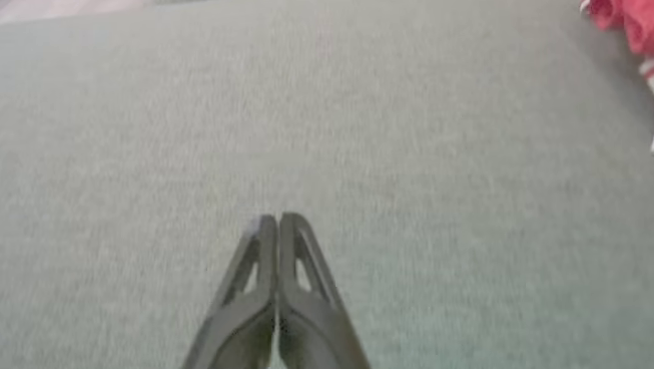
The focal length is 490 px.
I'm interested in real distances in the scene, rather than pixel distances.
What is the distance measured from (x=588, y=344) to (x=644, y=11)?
0.537 ft

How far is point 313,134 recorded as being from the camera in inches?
9.75

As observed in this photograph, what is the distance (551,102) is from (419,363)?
0.518 feet

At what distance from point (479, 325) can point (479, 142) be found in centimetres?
9.4

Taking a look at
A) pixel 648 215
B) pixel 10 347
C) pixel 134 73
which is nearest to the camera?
pixel 10 347

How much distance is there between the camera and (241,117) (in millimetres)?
261

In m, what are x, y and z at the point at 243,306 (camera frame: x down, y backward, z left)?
(0.020, -0.078, 0.013)

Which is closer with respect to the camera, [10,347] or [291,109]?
[10,347]

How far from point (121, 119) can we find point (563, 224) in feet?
0.735

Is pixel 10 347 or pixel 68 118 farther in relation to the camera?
pixel 68 118

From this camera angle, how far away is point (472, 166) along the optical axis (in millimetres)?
228

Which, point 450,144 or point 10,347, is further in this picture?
point 450,144

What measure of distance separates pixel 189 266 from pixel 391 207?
0.286 ft

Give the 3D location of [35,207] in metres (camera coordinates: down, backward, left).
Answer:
(0.011, -0.223, 0.140)

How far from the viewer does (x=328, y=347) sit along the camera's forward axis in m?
0.069

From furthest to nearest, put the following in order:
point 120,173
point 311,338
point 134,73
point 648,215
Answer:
point 134,73
point 120,173
point 648,215
point 311,338

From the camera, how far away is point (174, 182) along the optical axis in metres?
0.228

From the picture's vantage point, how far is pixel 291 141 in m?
0.244

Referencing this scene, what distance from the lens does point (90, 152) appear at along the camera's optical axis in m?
0.248

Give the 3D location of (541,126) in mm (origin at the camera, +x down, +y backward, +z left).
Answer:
(-27, -246, -101)

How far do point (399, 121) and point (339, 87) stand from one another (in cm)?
4.5

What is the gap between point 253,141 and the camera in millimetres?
245

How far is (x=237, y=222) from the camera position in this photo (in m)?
0.209
